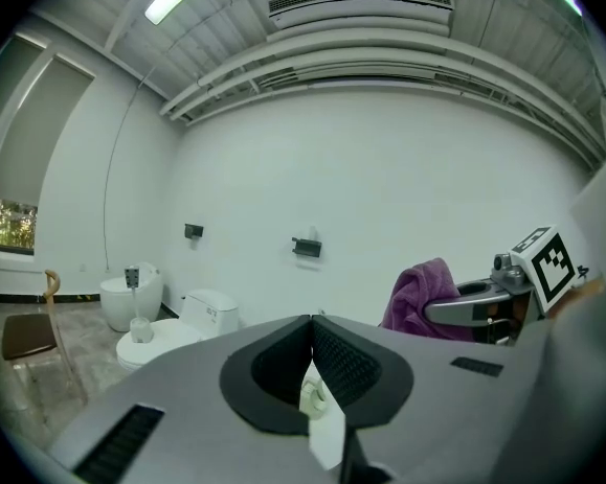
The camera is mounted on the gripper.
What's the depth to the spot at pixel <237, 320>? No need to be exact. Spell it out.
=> Ninety-seven centimetres
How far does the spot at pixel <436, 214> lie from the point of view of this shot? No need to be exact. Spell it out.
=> Seventy-five centimetres
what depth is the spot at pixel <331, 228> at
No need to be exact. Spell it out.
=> Ninety-seven centimetres
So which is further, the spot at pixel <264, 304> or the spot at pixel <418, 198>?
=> The spot at pixel <264, 304>
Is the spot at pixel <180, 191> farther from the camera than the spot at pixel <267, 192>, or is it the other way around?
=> The spot at pixel <180, 191>
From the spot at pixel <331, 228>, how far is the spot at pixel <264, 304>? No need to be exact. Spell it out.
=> Seventy-two centimetres
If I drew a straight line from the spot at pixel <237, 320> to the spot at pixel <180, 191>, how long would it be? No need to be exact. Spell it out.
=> One hundred sixty-one centimetres
